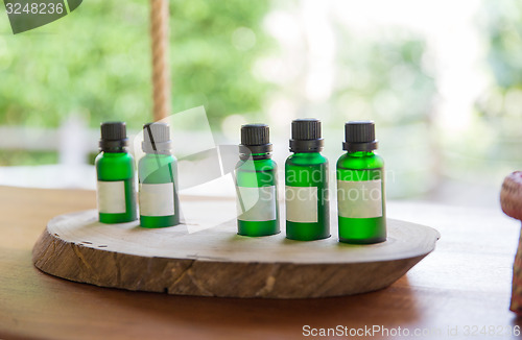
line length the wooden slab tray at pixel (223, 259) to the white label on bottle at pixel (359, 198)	106 millimetres.
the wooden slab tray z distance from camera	603 millimetres.
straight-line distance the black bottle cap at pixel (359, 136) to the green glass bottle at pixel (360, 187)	36 millimetres.
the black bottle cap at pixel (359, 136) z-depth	630 millimetres.
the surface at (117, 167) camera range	731 millimetres.
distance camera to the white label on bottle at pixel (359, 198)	632 millimetres.
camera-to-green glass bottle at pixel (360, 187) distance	629 millimetres.
